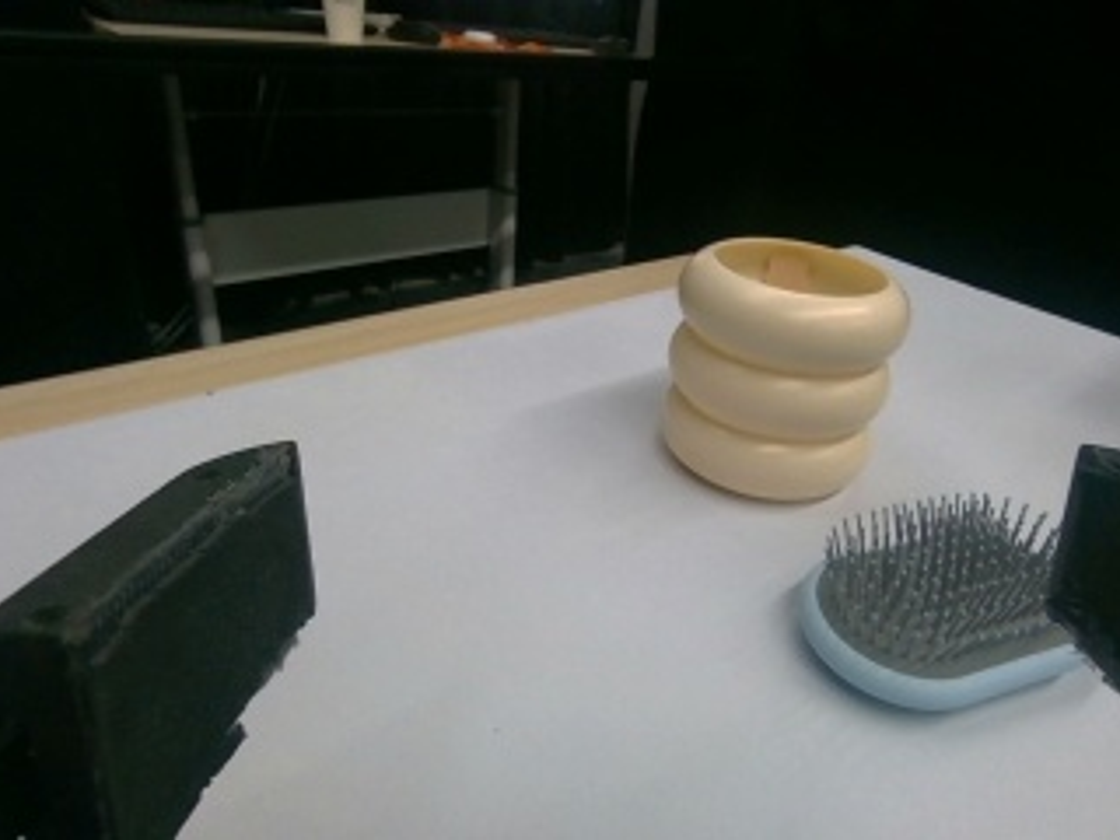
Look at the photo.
Is the cream holder seen at (789,334) more than 20 centimeters in width? No
What's the as-the-crow-flies distance from the hairbrush seen at (929,628) to the cream holder seen at (789,334)? Around 12.1 centimeters
How far off is the cream holder seen at (789,334) from whoever took this picture? Around 30.3 centimeters
